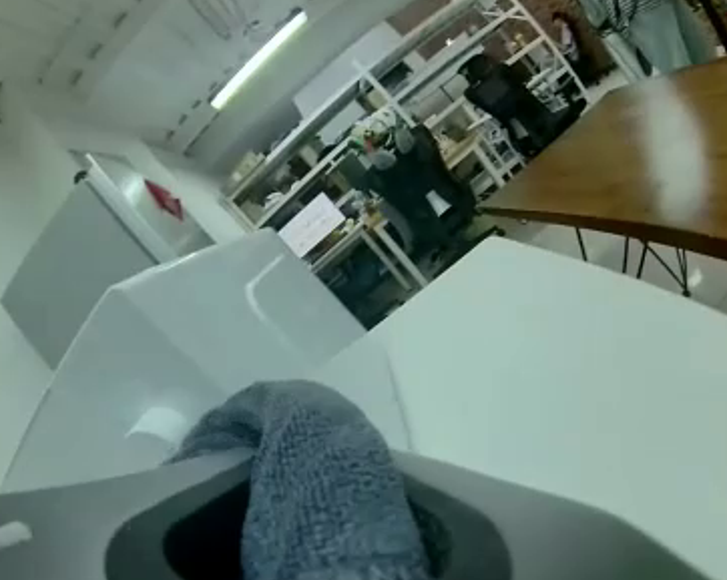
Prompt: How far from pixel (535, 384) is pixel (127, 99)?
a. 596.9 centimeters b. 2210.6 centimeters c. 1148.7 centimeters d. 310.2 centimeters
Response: d

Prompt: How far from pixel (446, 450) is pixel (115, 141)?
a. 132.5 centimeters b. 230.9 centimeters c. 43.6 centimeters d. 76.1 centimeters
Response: b

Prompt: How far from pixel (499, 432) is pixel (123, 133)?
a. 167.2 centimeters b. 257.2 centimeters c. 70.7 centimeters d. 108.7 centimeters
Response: b

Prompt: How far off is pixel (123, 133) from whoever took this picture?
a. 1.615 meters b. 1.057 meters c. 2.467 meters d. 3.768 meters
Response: a

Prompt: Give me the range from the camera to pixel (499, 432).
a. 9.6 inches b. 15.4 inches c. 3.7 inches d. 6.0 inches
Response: a

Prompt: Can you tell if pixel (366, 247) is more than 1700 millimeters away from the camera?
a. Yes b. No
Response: a

